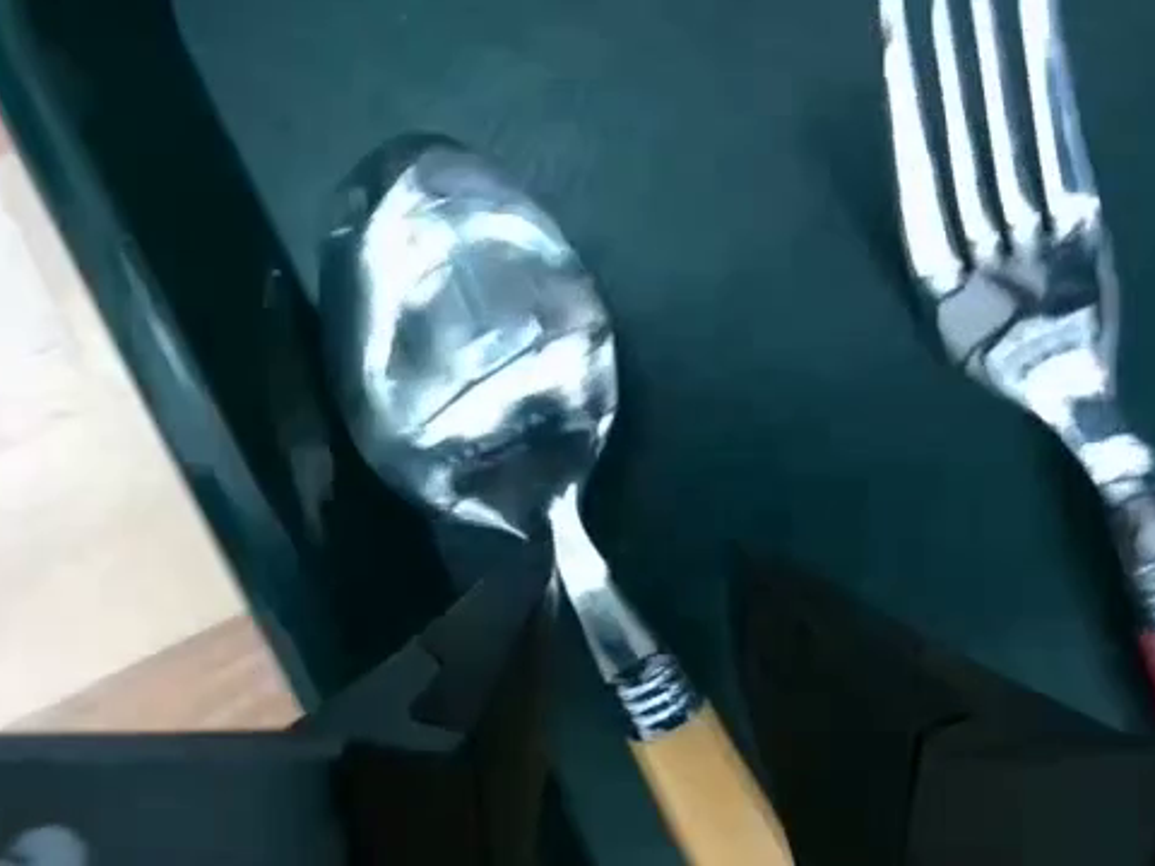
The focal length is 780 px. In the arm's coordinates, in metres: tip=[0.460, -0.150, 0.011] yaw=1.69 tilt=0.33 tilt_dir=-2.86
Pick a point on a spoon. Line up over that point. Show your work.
Spoon: at (513, 460)
Where the gripper would land: (636, 557)
Gap right in the picture ≈ -0.018 m
Gap up in the picture ≈ 0.016 m
Picture right, in the arm's axes = (cos(yaw), sin(yaw)) = (cos(1.69), sin(1.69)) = (-0.119, 0.993)
Picture up, in the arm's axes = (-sin(yaw), cos(yaw)) = (-0.993, -0.119)
Move = gap right × picture right + gap up × picture up = -0.018 × (-0.119, 0.993) + 0.016 × (-0.993, -0.119) = (-0.014, -0.020) m
Goal = tip + move = (0.460, -0.150) + (-0.014, -0.020) = (0.446, -0.170) m
Length of the move = √((-0.014)² + (-0.020)²) = 0.024 m
Lined up before moving (within 0.02 m)? 0.024 ≥ 0.02, so no
